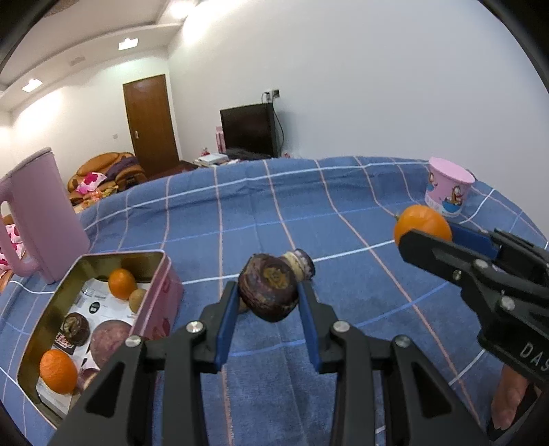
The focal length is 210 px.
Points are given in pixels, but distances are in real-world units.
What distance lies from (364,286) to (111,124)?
4.45 metres

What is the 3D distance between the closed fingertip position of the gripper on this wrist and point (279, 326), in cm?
5.6

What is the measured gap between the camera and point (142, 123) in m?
3.12

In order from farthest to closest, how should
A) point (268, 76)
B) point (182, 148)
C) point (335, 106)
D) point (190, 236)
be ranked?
point (182, 148), point (268, 76), point (335, 106), point (190, 236)

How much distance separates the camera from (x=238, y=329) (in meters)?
0.17

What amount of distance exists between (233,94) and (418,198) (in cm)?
212.6

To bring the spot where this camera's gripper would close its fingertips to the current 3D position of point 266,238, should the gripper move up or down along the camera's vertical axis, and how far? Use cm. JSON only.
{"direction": "up", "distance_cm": 2.9}

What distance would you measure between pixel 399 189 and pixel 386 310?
0.28 metres

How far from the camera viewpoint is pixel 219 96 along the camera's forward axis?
79.41 inches

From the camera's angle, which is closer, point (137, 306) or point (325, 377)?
point (325, 377)

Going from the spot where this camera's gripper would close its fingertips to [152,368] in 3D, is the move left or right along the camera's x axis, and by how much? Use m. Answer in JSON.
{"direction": "left", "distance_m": 0.046}

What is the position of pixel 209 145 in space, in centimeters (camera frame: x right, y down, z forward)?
(-84.6, -126.9, 273.0)

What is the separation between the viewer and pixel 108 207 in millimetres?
327

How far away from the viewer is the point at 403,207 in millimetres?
316

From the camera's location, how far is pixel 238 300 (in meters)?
0.11

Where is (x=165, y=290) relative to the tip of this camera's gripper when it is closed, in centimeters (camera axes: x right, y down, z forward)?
(-9.3, 1.6, 3.8)

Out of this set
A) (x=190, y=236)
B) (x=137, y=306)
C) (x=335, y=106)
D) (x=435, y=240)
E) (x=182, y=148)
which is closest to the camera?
(x=435, y=240)

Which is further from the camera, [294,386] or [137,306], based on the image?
[137,306]

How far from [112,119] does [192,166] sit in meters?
1.98

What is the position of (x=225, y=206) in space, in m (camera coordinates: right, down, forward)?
(-0.068, -0.045, 0.327)

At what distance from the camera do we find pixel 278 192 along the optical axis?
1.100 ft

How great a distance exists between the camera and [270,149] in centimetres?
155.1

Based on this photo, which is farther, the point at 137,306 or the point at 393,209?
the point at 393,209

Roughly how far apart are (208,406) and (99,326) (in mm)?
103

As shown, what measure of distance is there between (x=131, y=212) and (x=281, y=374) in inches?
13.93

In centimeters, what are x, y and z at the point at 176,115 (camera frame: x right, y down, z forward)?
(-183.3, -237.4, 339.4)

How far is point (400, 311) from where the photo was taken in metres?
0.16
